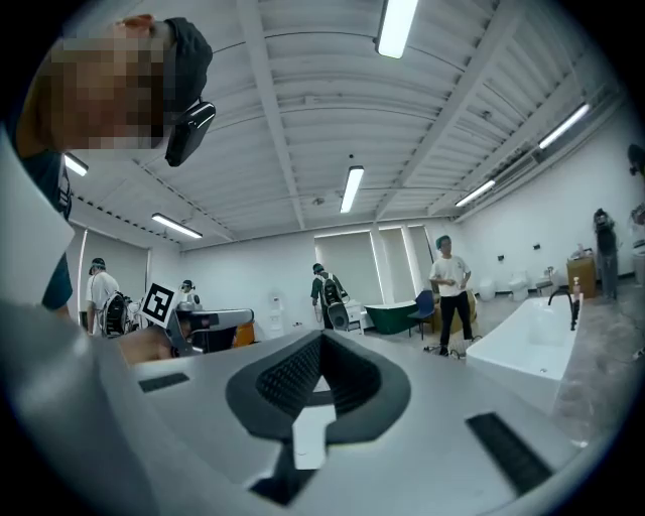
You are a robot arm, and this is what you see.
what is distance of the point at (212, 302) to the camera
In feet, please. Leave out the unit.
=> 11.4
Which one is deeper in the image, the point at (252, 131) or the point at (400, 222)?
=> point at (400, 222)
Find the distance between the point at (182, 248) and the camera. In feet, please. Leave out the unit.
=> 12.0
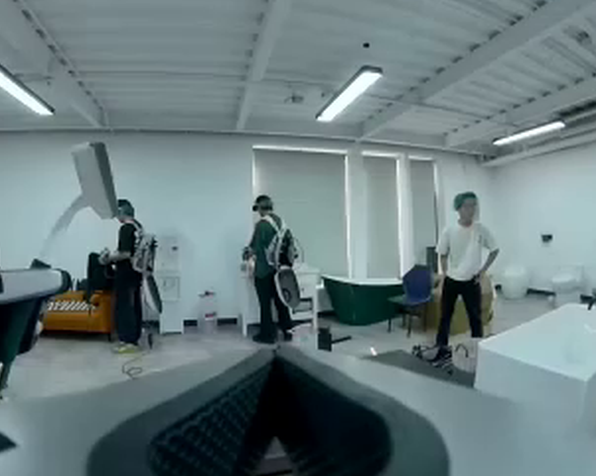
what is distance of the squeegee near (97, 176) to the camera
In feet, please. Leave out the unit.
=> 0.8
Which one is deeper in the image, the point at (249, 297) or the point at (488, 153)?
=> point at (488, 153)
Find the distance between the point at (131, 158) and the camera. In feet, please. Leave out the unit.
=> 11.8
